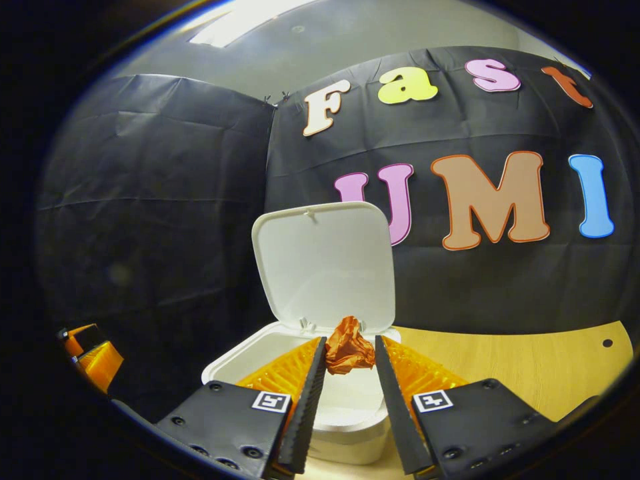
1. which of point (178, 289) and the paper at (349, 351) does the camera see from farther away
point (178, 289)
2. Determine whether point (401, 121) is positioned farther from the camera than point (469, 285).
yep
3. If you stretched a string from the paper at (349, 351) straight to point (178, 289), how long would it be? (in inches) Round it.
40 in
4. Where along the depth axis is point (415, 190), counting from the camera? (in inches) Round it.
25 in
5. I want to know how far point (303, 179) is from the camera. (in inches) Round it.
37 in
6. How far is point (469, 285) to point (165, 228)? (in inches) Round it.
50 in
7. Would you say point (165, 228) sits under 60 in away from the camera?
yep
